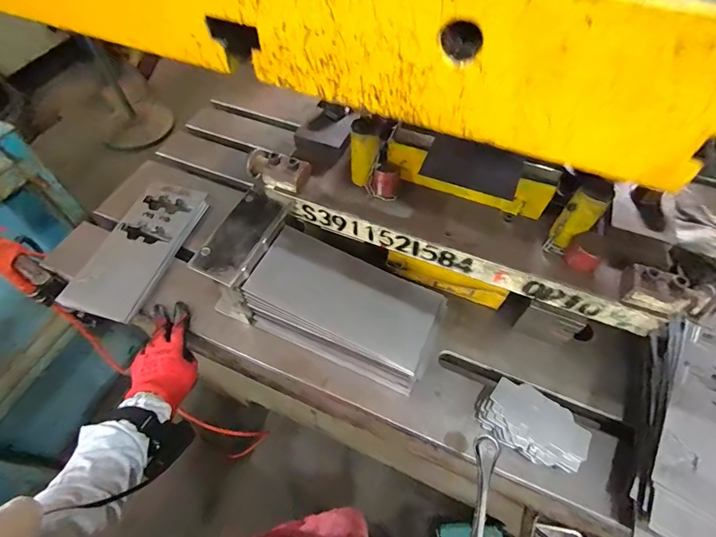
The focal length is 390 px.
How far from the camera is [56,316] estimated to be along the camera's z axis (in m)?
1.08

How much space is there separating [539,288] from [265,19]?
455mm

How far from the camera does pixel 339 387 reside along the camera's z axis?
0.57 m

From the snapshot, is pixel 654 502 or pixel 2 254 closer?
pixel 654 502

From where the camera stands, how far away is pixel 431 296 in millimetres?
558

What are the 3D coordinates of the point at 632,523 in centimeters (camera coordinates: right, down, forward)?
(32.3, 30.0, 45.8)

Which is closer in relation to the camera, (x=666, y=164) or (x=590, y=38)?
(x=590, y=38)

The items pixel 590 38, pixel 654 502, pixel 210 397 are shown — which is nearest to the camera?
pixel 590 38

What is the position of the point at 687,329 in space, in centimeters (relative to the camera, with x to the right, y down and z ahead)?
(45.9, 8.6, 54.2)

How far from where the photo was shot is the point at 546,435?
1.623 feet

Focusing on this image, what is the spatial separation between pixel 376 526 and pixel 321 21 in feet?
4.61

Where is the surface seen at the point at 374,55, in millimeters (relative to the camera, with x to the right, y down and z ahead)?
(10, -126, 230)

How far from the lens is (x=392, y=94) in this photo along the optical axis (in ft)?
0.80

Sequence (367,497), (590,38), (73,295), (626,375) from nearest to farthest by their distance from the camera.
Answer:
1. (590,38)
2. (626,375)
3. (73,295)
4. (367,497)

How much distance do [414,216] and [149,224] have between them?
48.3cm

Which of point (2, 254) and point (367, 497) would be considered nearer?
point (2, 254)

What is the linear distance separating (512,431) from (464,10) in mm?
475

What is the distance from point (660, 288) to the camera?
45.5 centimetres

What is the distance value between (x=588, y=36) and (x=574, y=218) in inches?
14.44

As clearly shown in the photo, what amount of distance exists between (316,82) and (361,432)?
1.14 metres

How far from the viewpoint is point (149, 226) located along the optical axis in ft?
2.34

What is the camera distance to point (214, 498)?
4.289ft

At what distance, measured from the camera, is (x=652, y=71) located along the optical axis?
18.0 cm
